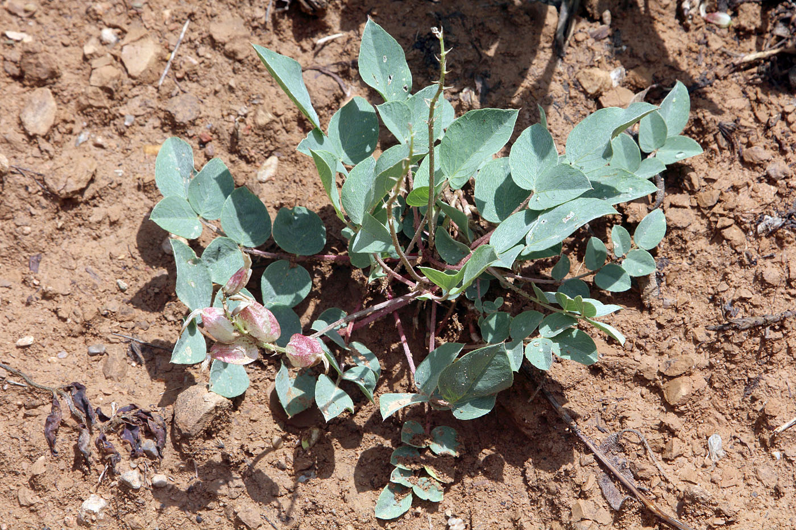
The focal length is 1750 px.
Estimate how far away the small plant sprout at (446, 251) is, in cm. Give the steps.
Edges: (159, 151), (701, 151)
True span ≈ 21.1 cm
Span in the image = 701 − 159 = 542 px
Distance = focal length × true span ÷ span in the image = 1750 × 21.1 ÷ 542 = 68.1 cm
